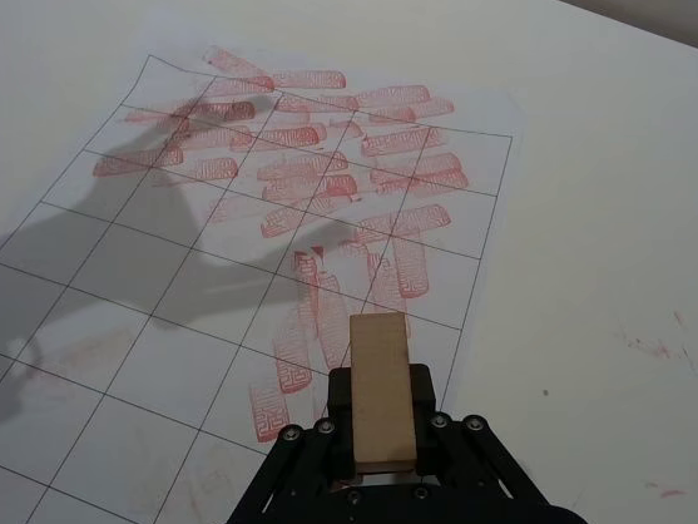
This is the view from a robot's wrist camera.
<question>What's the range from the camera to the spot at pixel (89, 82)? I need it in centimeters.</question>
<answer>25.9 centimeters</answer>
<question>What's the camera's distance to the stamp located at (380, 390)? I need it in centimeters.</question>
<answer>15.2 centimeters</answer>
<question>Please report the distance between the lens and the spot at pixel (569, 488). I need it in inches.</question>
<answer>6.2 inches</answer>
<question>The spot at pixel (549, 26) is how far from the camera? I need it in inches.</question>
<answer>10.0 inches</answer>
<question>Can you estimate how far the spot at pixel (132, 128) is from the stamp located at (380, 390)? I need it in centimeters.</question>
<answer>18.1 centimeters</answer>
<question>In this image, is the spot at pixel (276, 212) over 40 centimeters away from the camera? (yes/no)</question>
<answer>No</answer>
